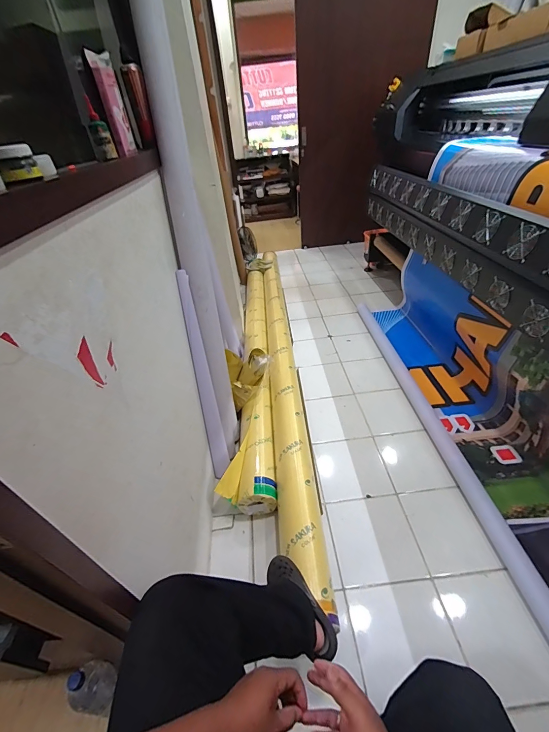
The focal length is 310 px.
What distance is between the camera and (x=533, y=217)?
3.541ft

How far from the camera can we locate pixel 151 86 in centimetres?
100.6

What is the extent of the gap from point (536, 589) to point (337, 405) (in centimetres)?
96.9

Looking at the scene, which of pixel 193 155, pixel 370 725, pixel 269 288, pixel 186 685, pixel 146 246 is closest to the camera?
pixel 370 725

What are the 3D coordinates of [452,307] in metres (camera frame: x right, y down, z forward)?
(1.003, -0.329, 1.738)

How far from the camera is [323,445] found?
147.3 cm

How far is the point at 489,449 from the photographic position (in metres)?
1.38

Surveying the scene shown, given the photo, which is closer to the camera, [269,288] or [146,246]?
[146,246]

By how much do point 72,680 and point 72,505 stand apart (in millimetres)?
555

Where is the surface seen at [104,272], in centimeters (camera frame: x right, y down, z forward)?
(-35.1, -19.4, 63.7)

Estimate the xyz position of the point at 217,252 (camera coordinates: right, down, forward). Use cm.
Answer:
(-32.0, -64.0, 173.8)

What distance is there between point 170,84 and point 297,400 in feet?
4.26

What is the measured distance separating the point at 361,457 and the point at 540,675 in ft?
2.54

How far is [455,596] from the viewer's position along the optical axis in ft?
3.20

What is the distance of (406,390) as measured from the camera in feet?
5.58

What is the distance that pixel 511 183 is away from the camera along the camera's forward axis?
51.66 inches

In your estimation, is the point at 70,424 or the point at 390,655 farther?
the point at 390,655

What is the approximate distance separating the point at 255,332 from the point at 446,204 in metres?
1.25

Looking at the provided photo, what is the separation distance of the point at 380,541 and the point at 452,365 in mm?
1140

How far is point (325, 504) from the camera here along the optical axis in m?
1.25

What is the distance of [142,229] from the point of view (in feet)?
2.88

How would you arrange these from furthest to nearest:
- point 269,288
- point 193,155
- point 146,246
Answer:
point 269,288 → point 193,155 → point 146,246

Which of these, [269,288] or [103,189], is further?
[269,288]
